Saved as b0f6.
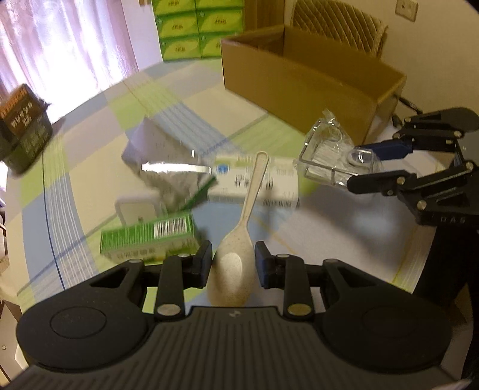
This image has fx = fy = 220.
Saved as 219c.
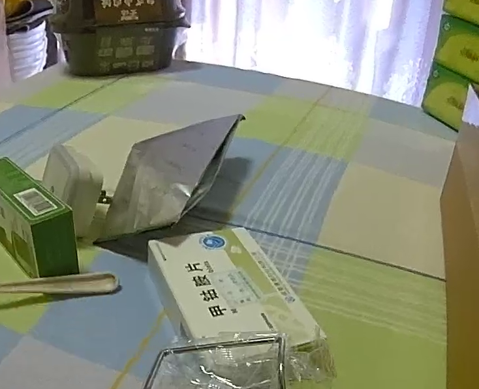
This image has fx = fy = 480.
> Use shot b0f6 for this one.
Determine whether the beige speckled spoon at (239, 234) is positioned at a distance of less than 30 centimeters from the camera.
Yes.
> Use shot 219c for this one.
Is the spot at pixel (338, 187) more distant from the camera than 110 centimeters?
No.
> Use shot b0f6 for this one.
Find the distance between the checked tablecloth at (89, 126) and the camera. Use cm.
I'd say 44.4 centimeters.
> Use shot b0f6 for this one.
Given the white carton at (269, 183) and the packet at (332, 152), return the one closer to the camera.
Pretty sure it's the packet.
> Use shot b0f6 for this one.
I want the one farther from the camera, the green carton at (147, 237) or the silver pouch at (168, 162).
The silver pouch is farther.
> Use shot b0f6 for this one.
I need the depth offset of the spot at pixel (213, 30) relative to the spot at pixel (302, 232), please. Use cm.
About 24.9 centimeters further away.
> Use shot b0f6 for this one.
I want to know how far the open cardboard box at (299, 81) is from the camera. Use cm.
I'd estimate 31.5 centimeters.
